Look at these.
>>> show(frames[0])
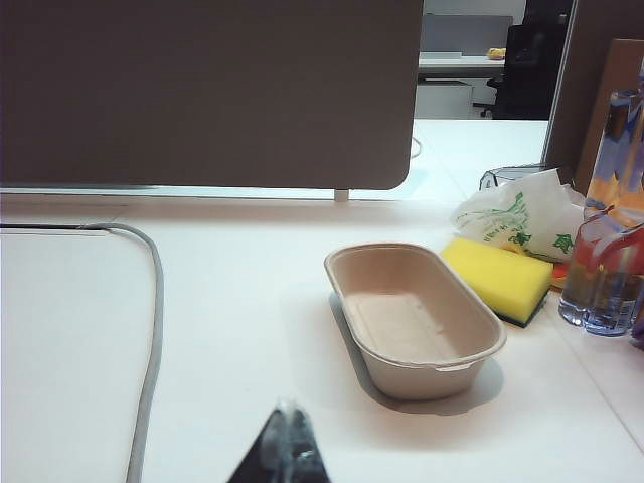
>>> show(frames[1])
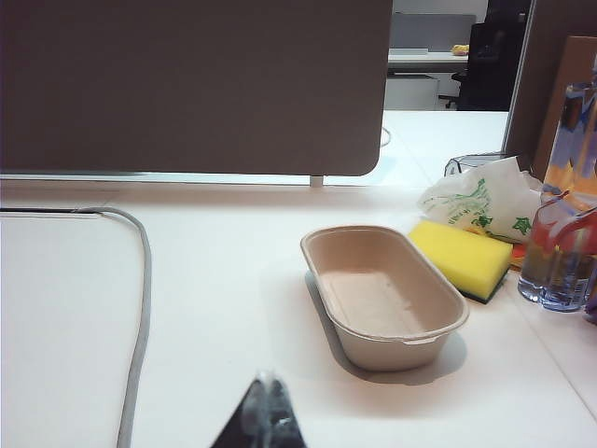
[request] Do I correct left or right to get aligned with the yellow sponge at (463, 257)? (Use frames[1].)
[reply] right
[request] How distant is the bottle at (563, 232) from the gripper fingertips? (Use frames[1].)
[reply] 36.5 centimetres
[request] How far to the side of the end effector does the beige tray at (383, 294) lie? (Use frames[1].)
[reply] right: 8.2 centimetres
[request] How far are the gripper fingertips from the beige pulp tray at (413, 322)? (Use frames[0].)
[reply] 32.6 centimetres
